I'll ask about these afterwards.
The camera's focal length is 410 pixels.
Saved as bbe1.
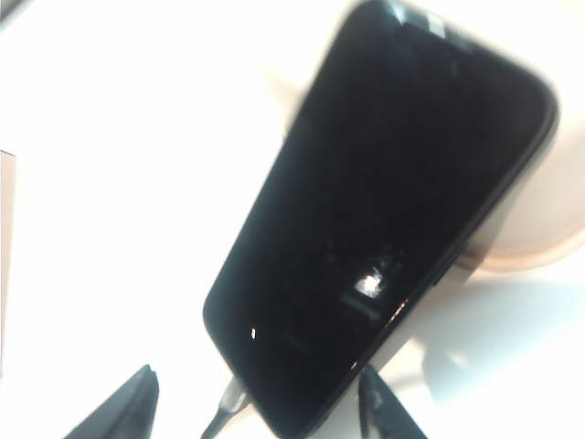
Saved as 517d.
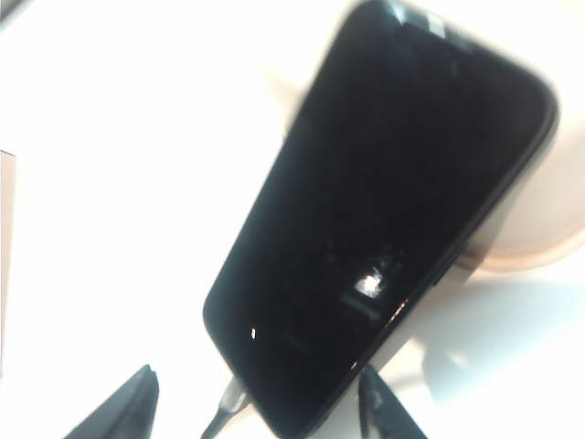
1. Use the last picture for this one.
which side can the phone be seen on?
Right.
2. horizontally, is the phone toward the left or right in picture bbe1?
Right.
